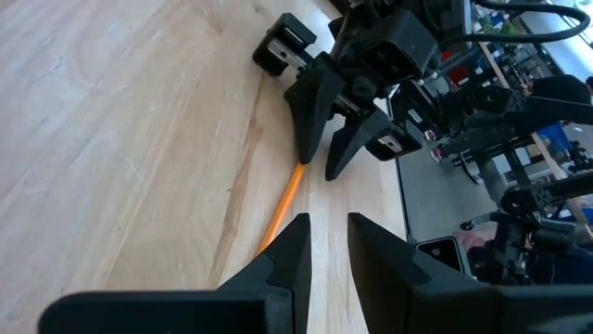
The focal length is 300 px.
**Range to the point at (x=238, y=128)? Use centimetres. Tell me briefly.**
From the lens, the point at (x=238, y=128) is about 21.9cm away.

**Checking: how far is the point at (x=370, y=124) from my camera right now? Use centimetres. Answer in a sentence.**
The distance from the camera to the point at (x=370, y=124) comes out to 26.5cm.

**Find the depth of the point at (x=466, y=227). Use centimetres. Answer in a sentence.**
From where the picture was taken, the point at (x=466, y=227) is about 329.6cm away.

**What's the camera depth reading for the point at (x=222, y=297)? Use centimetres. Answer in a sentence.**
The range from the camera to the point at (x=222, y=297) is 3.5cm.

